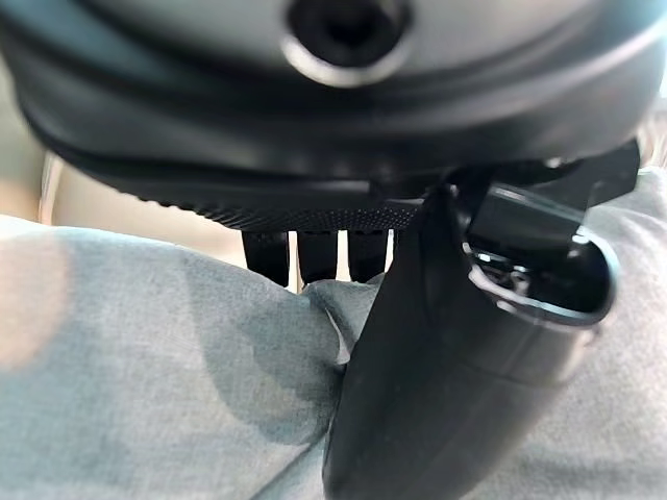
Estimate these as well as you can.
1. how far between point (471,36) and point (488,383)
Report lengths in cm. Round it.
6 centimeters
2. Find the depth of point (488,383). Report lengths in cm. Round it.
6 centimeters
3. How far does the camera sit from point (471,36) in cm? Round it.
4 centimeters
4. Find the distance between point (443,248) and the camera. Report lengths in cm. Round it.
6 centimeters
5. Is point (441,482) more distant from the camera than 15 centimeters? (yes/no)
No
